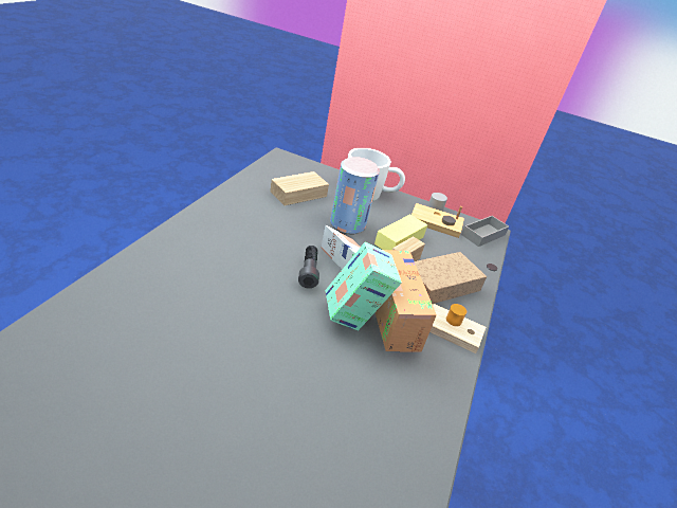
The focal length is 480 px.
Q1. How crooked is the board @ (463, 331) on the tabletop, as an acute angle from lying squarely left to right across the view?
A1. 27°.

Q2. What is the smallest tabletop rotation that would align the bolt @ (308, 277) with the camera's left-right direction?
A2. 89°.

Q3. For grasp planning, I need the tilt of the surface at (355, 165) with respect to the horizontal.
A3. 1°.

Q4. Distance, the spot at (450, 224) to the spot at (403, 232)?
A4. 124 millimetres.

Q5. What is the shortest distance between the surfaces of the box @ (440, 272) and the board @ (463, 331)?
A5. 10 millimetres.

